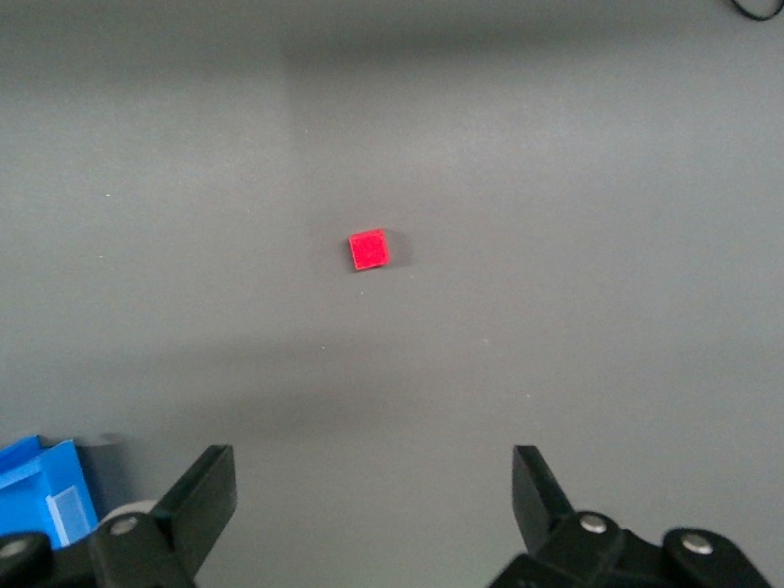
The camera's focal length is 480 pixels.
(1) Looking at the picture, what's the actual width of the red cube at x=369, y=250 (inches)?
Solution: Around 1.5 inches across.
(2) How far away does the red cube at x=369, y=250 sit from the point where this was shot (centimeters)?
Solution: 51.6 centimeters or so.
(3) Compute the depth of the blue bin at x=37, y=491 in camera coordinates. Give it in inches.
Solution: It's roughly 20.5 inches from the lens.
